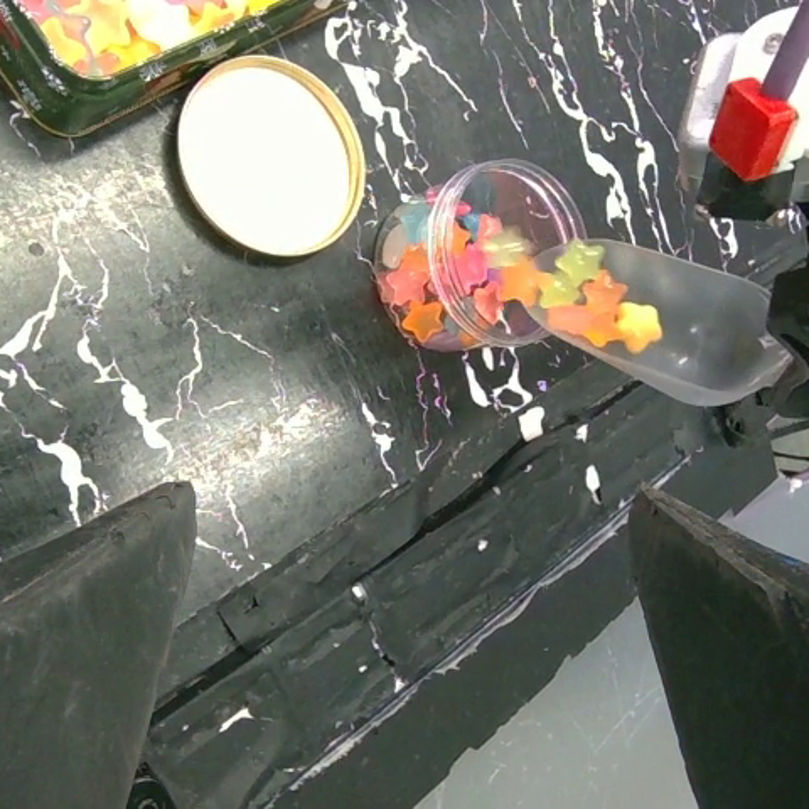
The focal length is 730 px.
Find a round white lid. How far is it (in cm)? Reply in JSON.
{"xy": [270, 155], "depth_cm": 31.9}
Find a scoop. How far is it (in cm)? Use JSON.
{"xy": [671, 321], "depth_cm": 32.0}
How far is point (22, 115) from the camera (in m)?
0.27
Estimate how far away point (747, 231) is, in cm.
53.5
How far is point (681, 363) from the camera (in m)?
0.31
